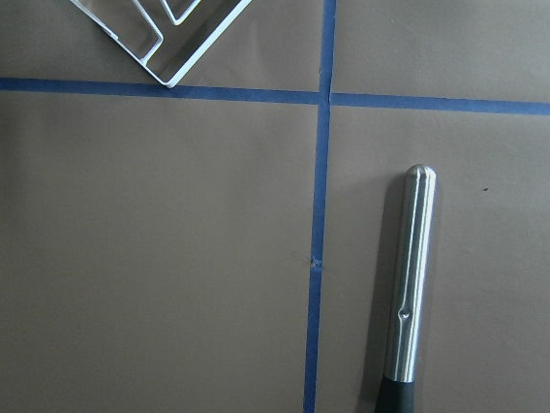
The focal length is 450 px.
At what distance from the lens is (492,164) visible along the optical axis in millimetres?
366

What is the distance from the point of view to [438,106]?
1.188 ft

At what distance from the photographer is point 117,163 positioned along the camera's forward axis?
36.4 cm

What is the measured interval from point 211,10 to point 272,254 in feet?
0.65

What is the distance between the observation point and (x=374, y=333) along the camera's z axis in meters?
0.38

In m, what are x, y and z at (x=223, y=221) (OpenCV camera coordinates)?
(-0.042, 0.012, 0.368)

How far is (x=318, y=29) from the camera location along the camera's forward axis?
0.36m

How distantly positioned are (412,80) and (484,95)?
0.06 metres

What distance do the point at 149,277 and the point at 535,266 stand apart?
32.2 centimetres

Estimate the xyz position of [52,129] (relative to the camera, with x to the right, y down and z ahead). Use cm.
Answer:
(-17.6, -6.1, 36.2)

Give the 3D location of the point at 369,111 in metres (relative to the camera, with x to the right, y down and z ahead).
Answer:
(0.076, -0.077, 0.362)

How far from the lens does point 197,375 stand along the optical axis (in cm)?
37.8

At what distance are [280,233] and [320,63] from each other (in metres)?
0.14

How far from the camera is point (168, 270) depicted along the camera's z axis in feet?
1.22

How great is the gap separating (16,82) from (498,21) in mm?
384

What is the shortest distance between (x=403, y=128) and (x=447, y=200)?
70 mm

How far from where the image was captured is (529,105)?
362mm

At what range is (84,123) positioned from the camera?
362 millimetres

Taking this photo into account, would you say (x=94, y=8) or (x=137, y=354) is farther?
(x=137, y=354)
